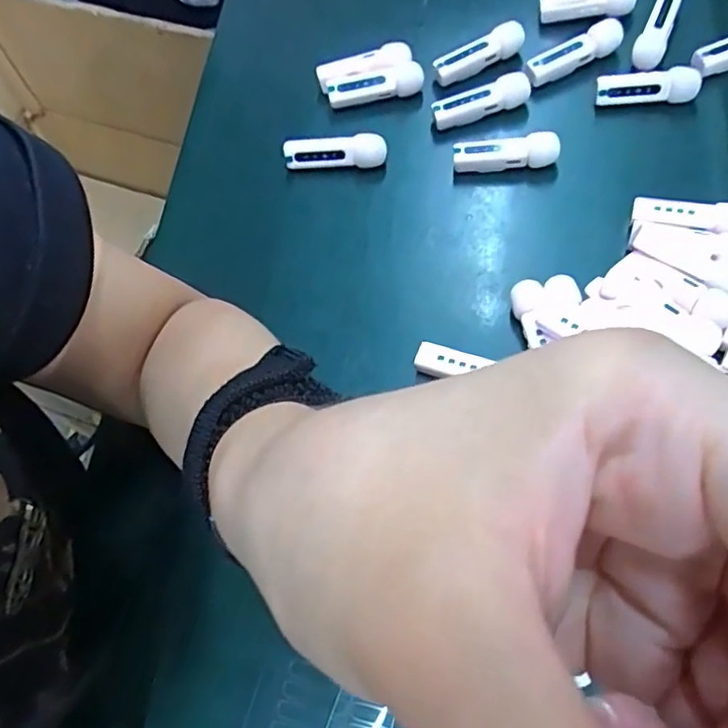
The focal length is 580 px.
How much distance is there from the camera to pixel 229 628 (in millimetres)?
276

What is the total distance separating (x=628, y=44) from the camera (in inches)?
15.58

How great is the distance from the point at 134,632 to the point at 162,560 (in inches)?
1.41

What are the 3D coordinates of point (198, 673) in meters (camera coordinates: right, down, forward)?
(-0.077, 0.146, 0.272)

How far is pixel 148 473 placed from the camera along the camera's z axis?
0.27 m

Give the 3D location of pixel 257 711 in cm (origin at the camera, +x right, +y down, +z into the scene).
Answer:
(-4.9, 16.2, 26.5)

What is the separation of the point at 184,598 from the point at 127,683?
0.146ft

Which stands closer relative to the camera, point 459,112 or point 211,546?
point 211,546

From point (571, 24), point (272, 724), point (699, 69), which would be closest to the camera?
point (272, 724)

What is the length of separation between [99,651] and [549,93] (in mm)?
421

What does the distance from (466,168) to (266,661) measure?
303 mm

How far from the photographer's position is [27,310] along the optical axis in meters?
0.21

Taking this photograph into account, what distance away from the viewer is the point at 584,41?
0.39 meters

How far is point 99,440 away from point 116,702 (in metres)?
0.12

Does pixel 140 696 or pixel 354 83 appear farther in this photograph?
pixel 354 83

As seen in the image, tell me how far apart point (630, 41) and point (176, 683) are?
469 millimetres

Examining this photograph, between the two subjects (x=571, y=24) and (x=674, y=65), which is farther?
(x=571, y=24)

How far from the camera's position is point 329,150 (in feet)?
1.26

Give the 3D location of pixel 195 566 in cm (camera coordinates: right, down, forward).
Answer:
(-7.9, 9.7, 27.8)

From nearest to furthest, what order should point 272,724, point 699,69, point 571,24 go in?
point 272,724
point 699,69
point 571,24

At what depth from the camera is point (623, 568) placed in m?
0.08

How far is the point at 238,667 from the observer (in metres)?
0.27

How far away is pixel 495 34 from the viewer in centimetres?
39.8
